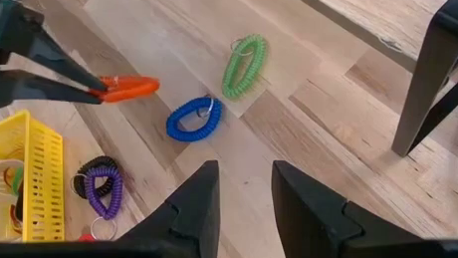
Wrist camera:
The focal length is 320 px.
Suppose the green coil at [252, 45] is dragged straight away from the purple coil at [102, 171]. Which way does it move in the camera's view, right or left?
Answer: Right
If I put my fingers on the left side of the blue coil at [199, 103], from the camera's view, are they between the blue coil at [199, 103] and the purple coil at [102, 171]?
Answer: Yes
